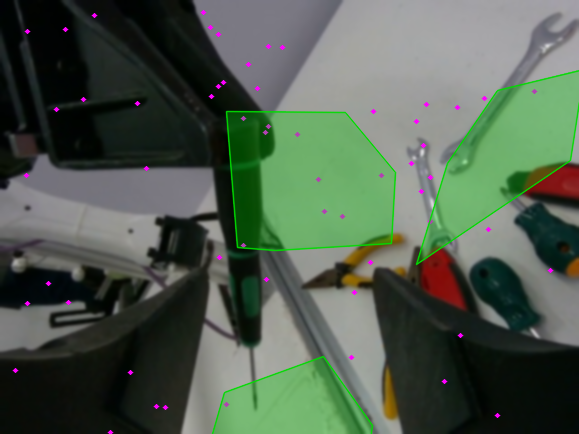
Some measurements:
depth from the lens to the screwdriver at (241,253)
Depth: 13.4 cm.
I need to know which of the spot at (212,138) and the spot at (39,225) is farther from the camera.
The spot at (39,225) is the farther one.
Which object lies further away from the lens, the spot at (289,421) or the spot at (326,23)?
The spot at (326,23) is deeper.
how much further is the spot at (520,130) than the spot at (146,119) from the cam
19.8 cm more distance.
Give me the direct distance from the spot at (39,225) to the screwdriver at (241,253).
About 41.7 cm, straight-line.
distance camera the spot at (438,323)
It's 8.5 cm away.
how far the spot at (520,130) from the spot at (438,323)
Just about 31.4 cm.
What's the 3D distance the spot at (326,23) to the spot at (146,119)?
~69.4 cm
